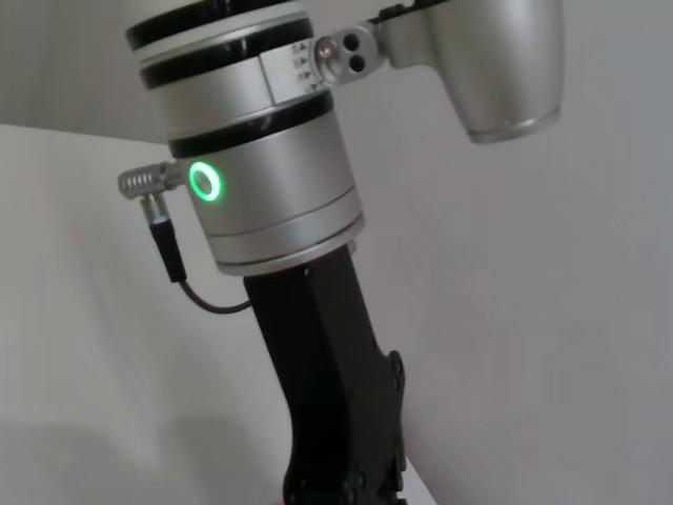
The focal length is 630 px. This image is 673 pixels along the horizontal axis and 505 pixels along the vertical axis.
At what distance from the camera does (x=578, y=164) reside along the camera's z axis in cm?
44.4

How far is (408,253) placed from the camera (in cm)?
55.8

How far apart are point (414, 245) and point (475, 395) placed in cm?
13.5

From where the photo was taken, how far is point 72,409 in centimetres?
40.8

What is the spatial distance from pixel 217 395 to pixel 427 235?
0.22 metres

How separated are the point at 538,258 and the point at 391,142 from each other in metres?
0.17

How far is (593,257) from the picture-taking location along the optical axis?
17.43 inches

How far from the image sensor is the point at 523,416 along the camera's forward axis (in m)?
0.48

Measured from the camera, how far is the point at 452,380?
1.716 feet

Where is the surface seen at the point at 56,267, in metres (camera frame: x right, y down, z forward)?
(-0.223, 0.011, 0.498)

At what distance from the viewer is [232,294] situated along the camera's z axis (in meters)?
0.55

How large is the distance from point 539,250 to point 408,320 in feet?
0.46

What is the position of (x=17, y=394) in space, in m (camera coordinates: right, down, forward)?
(-0.203, 0.087, 0.401)

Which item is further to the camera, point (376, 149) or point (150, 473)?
point (376, 149)

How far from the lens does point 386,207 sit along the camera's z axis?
22.52 inches

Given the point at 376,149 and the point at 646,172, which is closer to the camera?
the point at 646,172

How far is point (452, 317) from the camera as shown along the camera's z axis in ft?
1.73

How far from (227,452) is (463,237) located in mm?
246

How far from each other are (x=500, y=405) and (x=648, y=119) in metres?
0.23

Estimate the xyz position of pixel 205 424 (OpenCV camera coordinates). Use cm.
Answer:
(-9.5, 11.8, 44.1)
